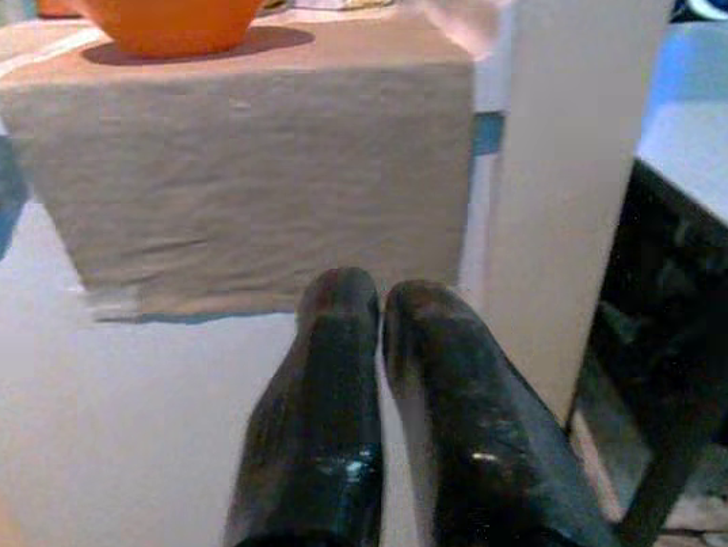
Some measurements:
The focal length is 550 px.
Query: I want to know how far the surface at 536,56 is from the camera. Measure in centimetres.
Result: About 35.3 centimetres.
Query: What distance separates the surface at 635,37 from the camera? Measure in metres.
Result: About 0.347 metres.
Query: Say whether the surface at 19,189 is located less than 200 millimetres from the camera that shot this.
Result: No.
